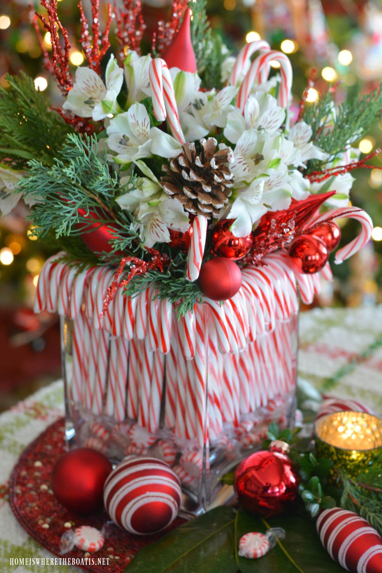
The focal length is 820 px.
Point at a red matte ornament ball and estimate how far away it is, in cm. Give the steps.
Pixel: (80, 479)
Opposite edges: (73, 512), (87, 447)
Span in pixels = √((87 − 73)² + (512 − 447)²) = 66 px
True span ≈ 6.1 cm
Distance from the camera = focal length × true span / span in pixels = 820 × 6.1 / 66 = 75.8 cm
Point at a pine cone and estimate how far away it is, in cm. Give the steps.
Pixel: (200, 178)
Opposite edges: (196, 214), (204, 139)
Span in pixels = √((204 − 196)² + (214 − 139)²) = 75 px
True span ≈ 6.3 cm
Distance from the camera = focal length × true span / span in pixels = 820 × 6.3 / 75 = 68.9 cm
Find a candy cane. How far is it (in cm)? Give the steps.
Pixel: (200, 375)
Opposite edges: (199, 304), (201, 445)
Span in pixels = √((201 − 199)² + (445 − 304)²) = 141 px
True span ≈ 12.4 cm
Distance from the camera = focal length × true span / span in pixels = 820 × 12.4 / 141 = 72.1 cm
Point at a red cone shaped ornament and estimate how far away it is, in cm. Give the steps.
Pixel: (283, 219)
Opposite edges: (251, 250), (334, 191)
Span in pixels = √((334 − 251)² + (250 − 191)²) = 102 px
True span ≈ 9.2 cm
Distance from the camera = focal length × true span / span in pixels = 820 × 9.2 / 102 = 74.0 cm
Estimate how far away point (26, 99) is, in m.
0.745
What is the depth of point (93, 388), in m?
0.796
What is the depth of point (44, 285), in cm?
78.1
